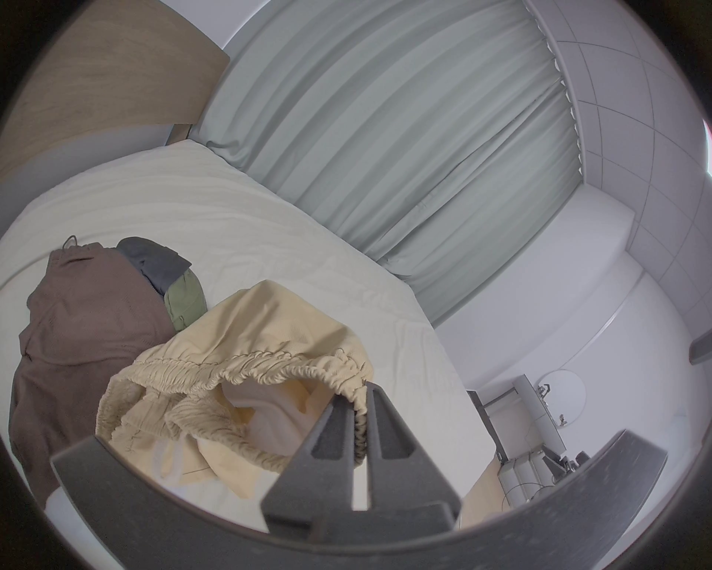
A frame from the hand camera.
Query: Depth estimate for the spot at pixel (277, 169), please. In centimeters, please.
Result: 94.5 centimeters
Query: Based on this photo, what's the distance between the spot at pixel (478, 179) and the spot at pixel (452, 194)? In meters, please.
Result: 0.266 meters
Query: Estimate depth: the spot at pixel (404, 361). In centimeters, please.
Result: 72.4 centimeters
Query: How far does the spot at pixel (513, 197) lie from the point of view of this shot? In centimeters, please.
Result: 128.9 centimeters
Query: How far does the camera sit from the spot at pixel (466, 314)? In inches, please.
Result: 78.6 inches
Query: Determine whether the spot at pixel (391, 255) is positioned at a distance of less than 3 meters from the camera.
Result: yes
